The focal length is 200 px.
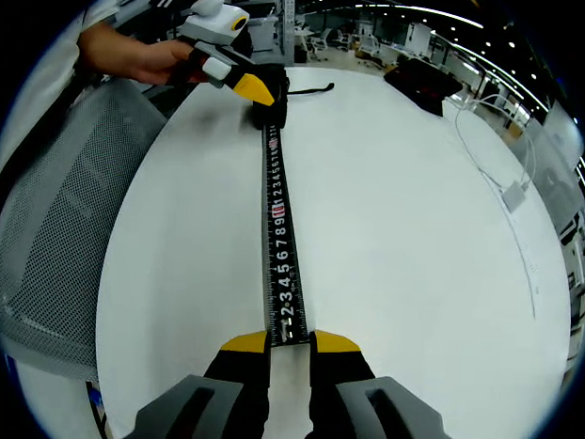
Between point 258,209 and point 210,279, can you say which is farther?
point 258,209

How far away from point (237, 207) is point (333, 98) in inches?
11.35

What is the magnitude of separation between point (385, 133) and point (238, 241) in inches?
10.09

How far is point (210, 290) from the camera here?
0.452 ft

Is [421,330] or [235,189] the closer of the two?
[421,330]

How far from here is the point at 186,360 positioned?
0.106 m

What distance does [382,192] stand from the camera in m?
0.195

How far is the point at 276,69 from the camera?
0.626 feet

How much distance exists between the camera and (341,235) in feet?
0.545

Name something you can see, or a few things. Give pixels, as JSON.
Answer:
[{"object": "grey mesh chair", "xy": [57, 219]}]

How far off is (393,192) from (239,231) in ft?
0.534

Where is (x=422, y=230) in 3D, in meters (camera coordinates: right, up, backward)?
(0.132, -0.009, -0.171)

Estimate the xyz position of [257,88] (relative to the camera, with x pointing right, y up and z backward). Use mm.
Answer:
(-38, 146, -184)

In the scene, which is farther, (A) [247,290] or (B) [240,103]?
(B) [240,103]

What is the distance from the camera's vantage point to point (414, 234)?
16.8 centimetres

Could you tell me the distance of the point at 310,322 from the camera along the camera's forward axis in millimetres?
128

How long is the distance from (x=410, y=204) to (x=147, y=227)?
27.9 cm

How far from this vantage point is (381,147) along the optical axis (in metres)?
0.238
